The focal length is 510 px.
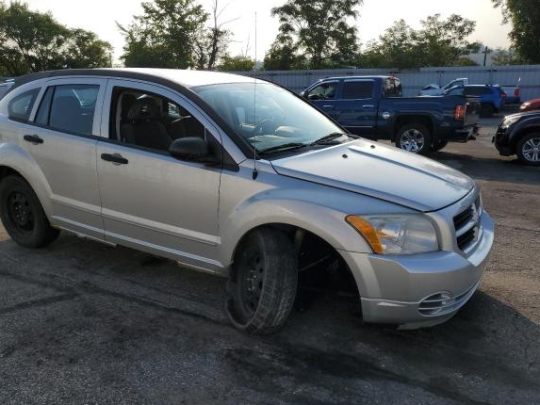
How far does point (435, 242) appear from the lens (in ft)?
9.93

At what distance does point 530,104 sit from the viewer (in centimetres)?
1868

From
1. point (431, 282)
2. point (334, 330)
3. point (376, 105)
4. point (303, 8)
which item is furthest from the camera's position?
point (303, 8)

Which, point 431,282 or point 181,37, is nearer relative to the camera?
point 431,282

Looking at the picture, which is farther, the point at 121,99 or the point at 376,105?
the point at 376,105

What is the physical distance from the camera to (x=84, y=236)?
4.39 m

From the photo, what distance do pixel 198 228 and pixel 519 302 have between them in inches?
98.7

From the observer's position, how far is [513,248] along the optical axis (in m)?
5.28

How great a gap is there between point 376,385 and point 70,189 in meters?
2.93

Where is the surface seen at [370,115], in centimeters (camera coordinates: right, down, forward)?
(232, -201, 1179)

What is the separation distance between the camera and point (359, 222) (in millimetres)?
2978

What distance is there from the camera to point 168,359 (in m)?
3.09

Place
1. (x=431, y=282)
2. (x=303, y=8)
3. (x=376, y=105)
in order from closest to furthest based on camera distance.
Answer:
(x=431, y=282), (x=376, y=105), (x=303, y=8)

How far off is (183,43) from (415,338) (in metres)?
39.9

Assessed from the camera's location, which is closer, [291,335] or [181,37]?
[291,335]

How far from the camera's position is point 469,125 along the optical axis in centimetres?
1130

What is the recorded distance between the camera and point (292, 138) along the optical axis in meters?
3.89

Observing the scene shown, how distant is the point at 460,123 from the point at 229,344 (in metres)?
9.13

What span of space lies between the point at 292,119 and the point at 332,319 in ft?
5.39

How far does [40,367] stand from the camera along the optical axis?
2981mm

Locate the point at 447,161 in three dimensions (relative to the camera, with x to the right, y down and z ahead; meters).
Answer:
(3.88, -0.90, 11.28)

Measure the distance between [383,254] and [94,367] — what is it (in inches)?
71.9

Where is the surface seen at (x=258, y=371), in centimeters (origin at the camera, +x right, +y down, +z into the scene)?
(-7, 99, 298)
